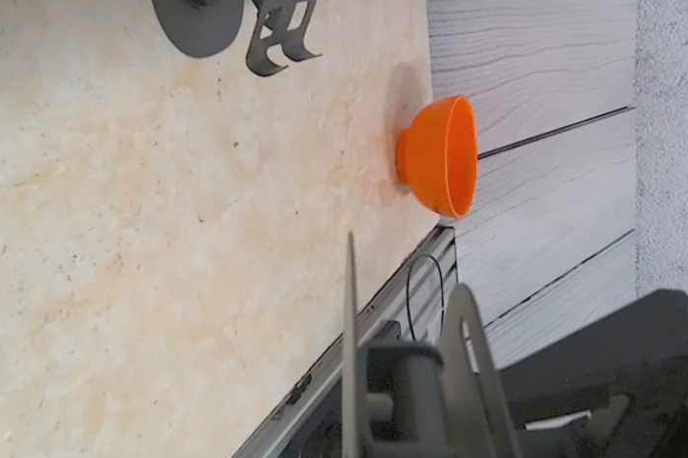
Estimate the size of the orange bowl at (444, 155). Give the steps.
True size ≈ 10.0 cm
Edge pixels: (437, 101), (437, 214)
Size in the image = 214 − 101 = 113 px
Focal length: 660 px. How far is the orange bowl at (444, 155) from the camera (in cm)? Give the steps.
Depth = focal length × true size / size in the image = 660 × 10.0 / 113 = 58.4 cm
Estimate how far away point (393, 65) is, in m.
0.63
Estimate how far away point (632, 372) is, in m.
0.14
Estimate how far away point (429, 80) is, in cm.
75.5
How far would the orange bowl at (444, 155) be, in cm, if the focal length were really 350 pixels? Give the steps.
Depth = focal length × true size / size in the image = 350 × 10.0 / 113 = 31.0 cm
